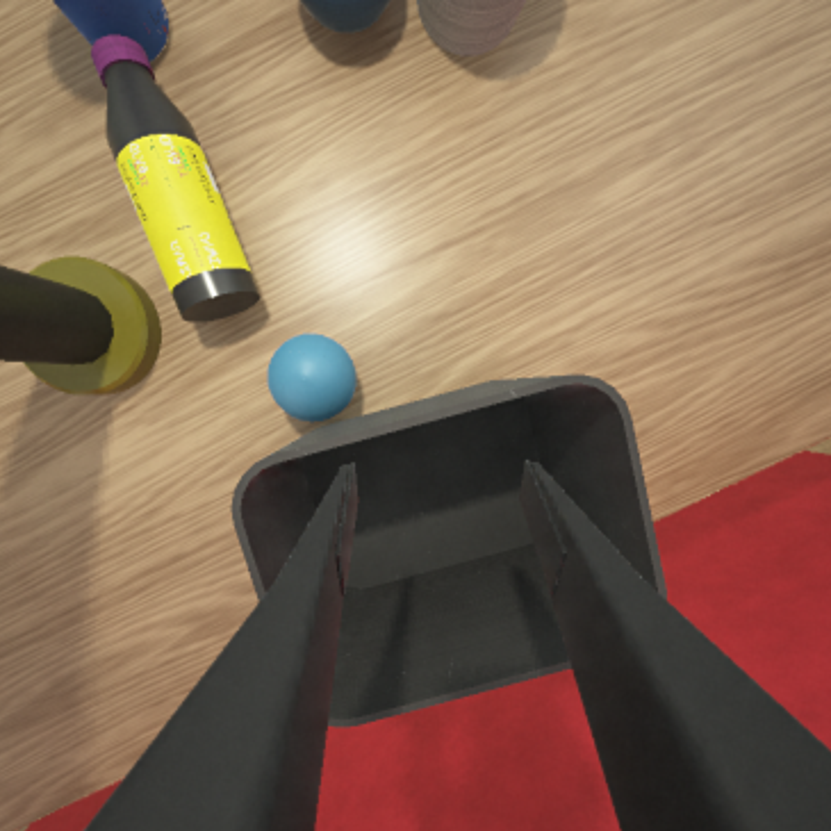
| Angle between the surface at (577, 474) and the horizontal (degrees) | 90° |
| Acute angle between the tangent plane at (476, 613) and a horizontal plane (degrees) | 90° |
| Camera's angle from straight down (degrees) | 5° |
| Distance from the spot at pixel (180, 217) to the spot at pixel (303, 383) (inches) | 5 in |
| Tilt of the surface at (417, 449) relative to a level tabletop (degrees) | 0° |
